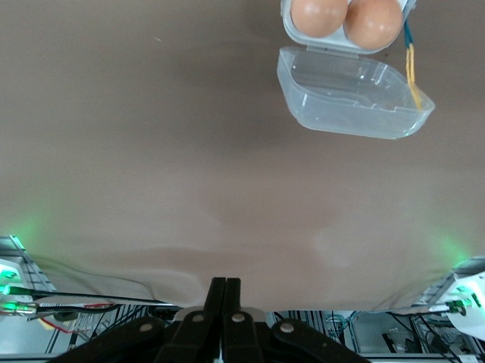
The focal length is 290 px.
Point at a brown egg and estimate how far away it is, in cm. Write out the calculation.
Pixel: (317, 18)
Endpoints: (292, 18), (344, 18)
Size in pixels = 344 - 292 = 52 px
Actual size: about 4.0 cm
Depth = focal length * actual size / size in pixels = 290 * 4.0 / 52 = 22.3 cm
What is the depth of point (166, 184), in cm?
41.6
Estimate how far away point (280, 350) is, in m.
0.106
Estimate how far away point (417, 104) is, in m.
0.239
